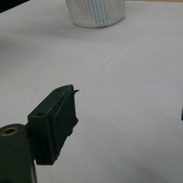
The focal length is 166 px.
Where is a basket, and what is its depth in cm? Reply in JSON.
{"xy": [94, 12], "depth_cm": 31.3}
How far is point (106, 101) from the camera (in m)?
0.19
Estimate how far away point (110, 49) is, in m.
0.28
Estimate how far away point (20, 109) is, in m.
0.20
